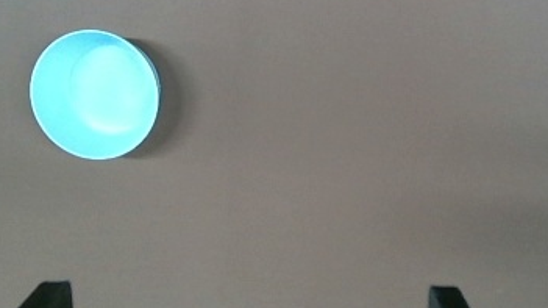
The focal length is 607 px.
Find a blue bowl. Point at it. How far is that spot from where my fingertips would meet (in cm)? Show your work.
Where the fingertips would meet: at (255, 299), depth ≈ 16.4 cm
Blue bowl: at (94, 92), depth ≈ 58.0 cm
Forward = object depth - fingertip depth = 58.0 - 16.4 = 41.6 cm
Right of the fingertips ≈ -18.3 cm
Down from the fingertips ≈ -4.6 cm
Total distance = √(forward² + right² + down²) = √(41.6² + (-18.3)² + (-4.6)²) = 45.7 cm
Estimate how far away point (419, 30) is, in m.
0.557
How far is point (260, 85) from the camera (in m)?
0.575
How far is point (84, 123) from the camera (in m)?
0.579
